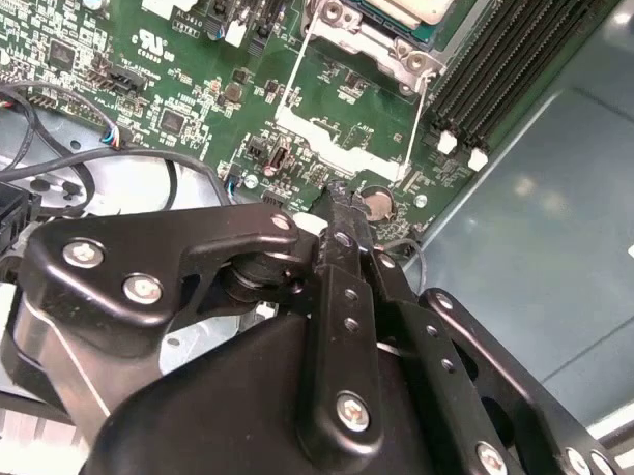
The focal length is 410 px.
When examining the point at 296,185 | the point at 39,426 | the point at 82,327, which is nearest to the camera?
the point at 82,327

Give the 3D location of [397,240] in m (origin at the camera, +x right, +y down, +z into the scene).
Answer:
(0.048, 0.002, 0.245)

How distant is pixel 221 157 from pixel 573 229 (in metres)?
0.174

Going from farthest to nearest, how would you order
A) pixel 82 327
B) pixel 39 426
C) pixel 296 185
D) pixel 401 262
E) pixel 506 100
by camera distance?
pixel 39 426, pixel 401 262, pixel 296 185, pixel 506 100, pixel 82 327

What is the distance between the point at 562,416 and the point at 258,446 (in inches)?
2.91

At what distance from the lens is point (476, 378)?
0.105m

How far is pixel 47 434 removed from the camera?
468 mm

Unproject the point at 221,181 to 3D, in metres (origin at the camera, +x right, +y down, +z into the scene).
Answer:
(-0.056, -0.032, 0.238)

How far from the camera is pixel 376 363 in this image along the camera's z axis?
0.247ft

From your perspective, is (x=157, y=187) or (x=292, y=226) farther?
(x=157, y=187)

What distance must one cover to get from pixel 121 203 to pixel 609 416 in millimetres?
265

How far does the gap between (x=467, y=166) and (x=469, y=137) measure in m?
0.027

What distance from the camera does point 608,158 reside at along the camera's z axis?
0.535ft

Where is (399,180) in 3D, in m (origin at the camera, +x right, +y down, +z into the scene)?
(0.047, -0.033, 0.237)

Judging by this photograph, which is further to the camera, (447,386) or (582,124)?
(582,124)

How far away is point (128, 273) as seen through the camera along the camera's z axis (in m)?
0.070

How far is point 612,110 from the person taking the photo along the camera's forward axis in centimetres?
17.0

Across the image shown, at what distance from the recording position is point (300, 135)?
21.9 cm

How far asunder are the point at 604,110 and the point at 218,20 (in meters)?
0.170

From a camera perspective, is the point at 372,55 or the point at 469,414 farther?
the point at 372,55

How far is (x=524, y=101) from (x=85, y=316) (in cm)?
22.3

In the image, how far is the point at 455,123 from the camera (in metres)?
0.213

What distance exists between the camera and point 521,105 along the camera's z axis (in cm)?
21.3
